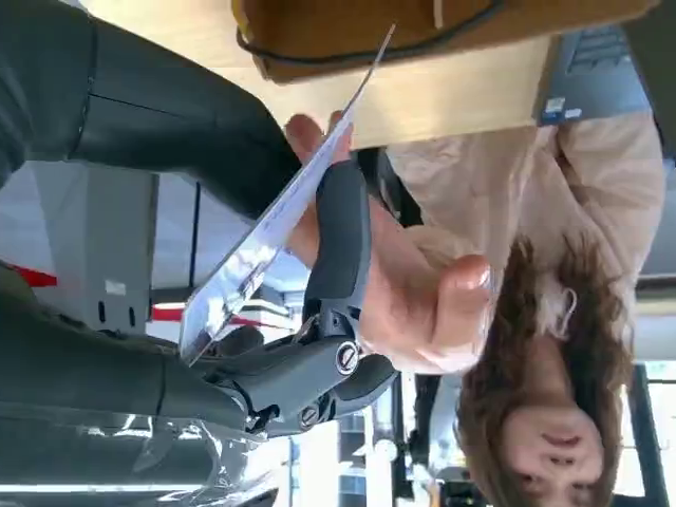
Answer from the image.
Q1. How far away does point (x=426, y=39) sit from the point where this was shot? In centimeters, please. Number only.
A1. 23.9

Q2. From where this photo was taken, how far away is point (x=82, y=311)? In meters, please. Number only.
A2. 0.940

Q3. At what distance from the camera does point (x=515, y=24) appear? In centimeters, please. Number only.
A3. 23.3

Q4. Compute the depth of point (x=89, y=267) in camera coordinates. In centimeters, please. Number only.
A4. 97.9

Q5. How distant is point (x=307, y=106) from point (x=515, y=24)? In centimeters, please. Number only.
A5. 33.5

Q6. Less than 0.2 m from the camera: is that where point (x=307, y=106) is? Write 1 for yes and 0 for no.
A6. 0

